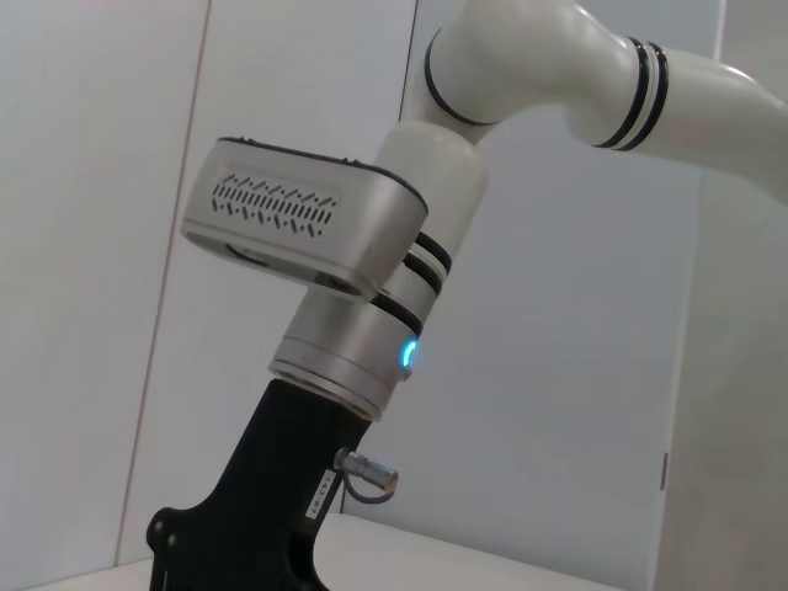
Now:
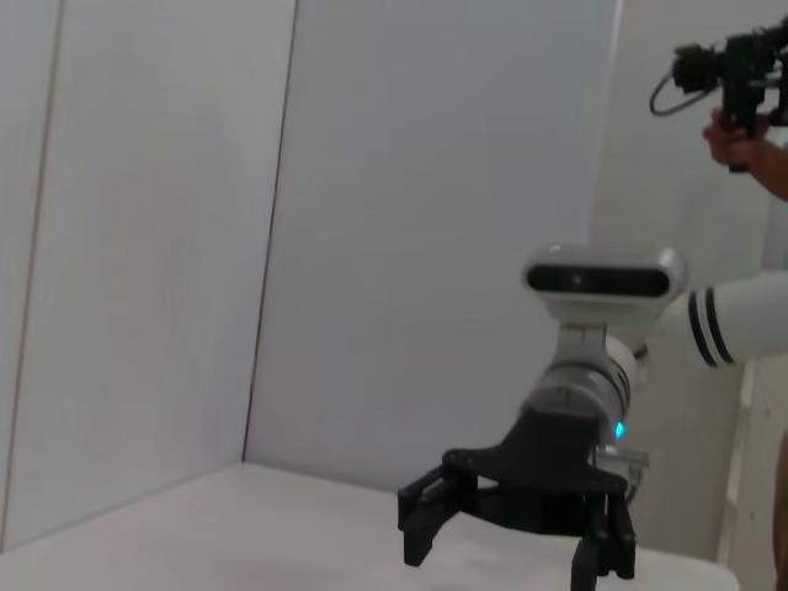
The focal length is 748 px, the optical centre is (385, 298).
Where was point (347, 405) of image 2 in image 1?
[443, 463]
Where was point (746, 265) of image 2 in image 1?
out of view
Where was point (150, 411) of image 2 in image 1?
hidden
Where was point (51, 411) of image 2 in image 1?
[168, 437]
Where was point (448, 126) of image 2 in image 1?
[546, 194]
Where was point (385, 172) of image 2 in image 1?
[485, 238]
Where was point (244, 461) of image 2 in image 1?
[342, 513]
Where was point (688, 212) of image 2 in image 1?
out of view
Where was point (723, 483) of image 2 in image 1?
out of view
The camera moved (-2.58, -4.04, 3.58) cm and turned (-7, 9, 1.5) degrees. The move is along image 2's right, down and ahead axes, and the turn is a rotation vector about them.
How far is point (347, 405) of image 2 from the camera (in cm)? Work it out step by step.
Match in image 1: (443, 463)
Lens distortion: small
With the camera's turn undone = (443, 463) rotated by (7, -9, -1.5) degrees = (328, 369)
Parallax in y = 369 - 405 = -36 px
Pixels from centre = 369 - 298 = 71 px
Depth = (focal length * move down - pixels from centre * move ahead) / parallax = (748 * (-4.04) - 71 * 3.58) / (-36) = (-3021.92 - 254.18) / (-36) = -3276.1 / (-36) = 91.0 cm
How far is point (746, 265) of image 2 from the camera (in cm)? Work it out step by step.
Match in image 1: out of view, so can't triangulate
Estimated depth: about 171.8 cm
